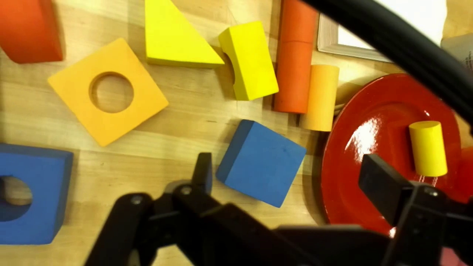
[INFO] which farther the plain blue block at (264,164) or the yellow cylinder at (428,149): The yellow cylinder
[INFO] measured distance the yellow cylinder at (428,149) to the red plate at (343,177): 138 mm
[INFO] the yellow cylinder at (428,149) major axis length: 84 mm
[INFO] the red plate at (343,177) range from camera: 386 mm
